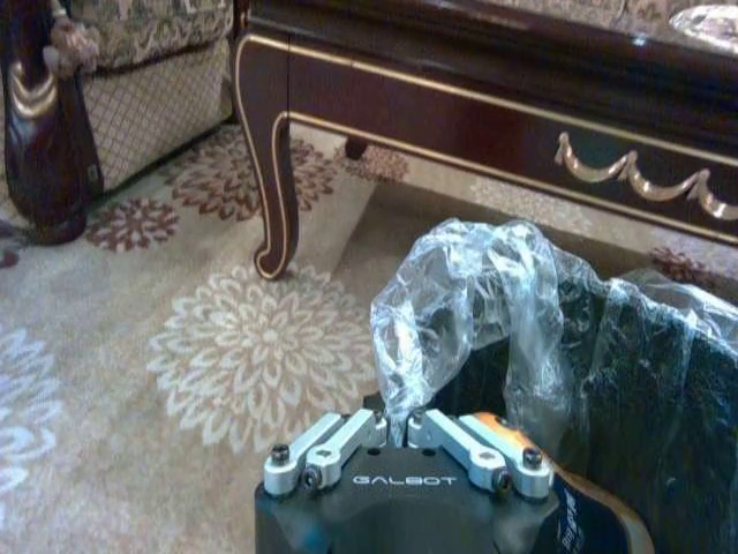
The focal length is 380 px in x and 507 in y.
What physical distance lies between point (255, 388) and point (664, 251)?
139.0cm

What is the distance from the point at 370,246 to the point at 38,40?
30.53 inches

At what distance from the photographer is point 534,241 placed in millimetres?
228

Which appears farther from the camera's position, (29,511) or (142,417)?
(142,417)

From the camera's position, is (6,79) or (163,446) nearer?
(163,446)

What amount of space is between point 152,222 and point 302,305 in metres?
0.479

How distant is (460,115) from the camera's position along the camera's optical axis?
655 mm

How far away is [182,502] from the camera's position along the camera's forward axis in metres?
0.538

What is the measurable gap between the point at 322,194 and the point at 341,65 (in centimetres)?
57.4

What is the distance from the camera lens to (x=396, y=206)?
1.241 meters

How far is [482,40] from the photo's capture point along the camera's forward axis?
1.892 feet

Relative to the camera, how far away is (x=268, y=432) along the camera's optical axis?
0.637 metres

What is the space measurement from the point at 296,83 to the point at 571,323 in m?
0.621

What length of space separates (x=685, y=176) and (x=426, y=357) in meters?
0.651

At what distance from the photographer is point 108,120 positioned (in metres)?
0.936

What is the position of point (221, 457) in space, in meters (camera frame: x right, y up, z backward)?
(-0.243, -0.213, -0.595)

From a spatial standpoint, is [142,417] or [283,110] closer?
[142,417]

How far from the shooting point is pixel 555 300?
0.225m

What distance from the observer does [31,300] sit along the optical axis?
2.476ft

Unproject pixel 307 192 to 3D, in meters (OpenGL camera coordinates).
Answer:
(-0.217, 0.214, -1.222)

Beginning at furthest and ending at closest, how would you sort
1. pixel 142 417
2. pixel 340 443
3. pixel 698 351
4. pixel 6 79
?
pixel 6 79
pixel 142 417
pixel 698 351
pixel 340 443

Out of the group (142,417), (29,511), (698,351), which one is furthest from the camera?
(142,417)

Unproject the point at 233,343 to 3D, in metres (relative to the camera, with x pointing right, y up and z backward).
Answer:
(-0.286, -0.097, -0.762)
